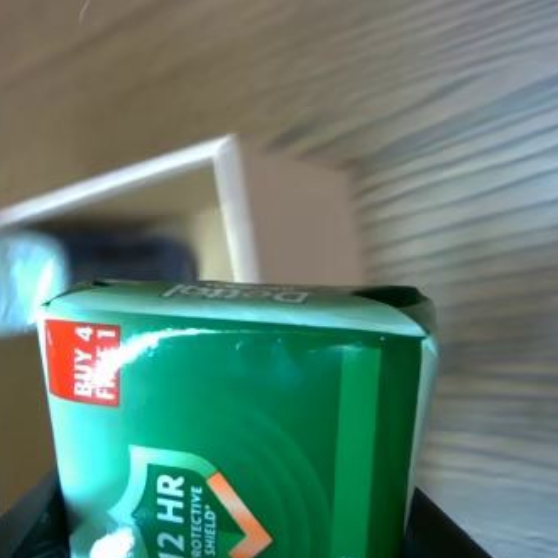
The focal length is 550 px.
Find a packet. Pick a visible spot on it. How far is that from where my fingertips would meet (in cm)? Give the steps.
Where the fingertips would meet: at (220, 502), depth ≈ 9.5 cm
Packet: at (239, 393), depth ≈ 7.0 cm
Ahead = object depth − fingertip depth = 7.0 − 9.5 = -2.5 cm
Right of the fingertips ≈ 0.2 cm
Down from the fingertips ≈ -2.3 cm
Straight-line distance = √(ahead² + right² + down²) = √((-2.5)² + 0.2² + (-2.3)²) = 3.4 cm
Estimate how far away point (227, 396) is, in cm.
7.0
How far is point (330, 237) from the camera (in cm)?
22.7
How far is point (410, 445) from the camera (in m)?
0.07
